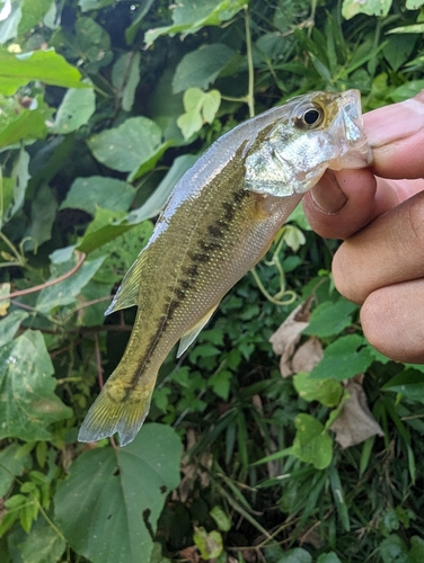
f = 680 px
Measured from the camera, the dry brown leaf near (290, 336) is 39.8 cm away.
